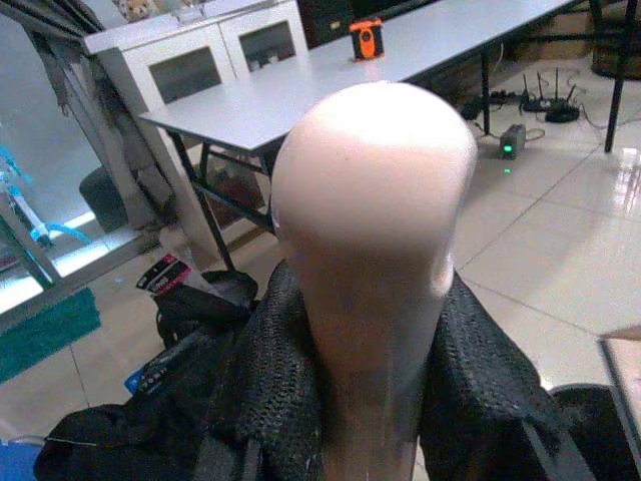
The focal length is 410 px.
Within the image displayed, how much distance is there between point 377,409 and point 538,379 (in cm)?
2.5

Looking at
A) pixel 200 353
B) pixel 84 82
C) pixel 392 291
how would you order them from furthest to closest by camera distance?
pixel 84 82
pixel 200 353
pixel 392 291

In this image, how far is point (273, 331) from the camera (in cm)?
6.6

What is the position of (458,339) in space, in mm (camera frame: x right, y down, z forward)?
(21, 16, 63)

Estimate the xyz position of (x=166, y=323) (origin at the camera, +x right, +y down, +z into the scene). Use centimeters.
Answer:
(-37.4, 19.6, 95.6)

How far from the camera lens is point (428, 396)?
6.8 cm

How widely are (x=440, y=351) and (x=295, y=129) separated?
0.043 metres

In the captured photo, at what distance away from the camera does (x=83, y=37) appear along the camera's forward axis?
4.369 ft

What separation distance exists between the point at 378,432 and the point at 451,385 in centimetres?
1.9

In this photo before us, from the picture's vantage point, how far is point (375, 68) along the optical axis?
84.9 cm

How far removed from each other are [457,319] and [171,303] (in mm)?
957

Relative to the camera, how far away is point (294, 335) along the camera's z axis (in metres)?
0.066

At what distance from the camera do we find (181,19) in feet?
4.256

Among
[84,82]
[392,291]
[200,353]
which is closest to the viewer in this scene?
[392,291]

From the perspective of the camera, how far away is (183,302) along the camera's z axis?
0.932 m

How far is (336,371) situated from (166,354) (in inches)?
35.43

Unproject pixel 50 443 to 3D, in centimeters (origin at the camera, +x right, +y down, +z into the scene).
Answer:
(-45.4, 33.7, 66.8)

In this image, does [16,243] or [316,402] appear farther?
[16,243]

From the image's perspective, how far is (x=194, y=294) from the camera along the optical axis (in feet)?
3.081

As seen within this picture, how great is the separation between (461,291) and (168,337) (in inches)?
39.68

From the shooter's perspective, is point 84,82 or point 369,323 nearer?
point 369,323

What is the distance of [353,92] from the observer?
0.214ft

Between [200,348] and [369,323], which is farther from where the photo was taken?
[200,348]
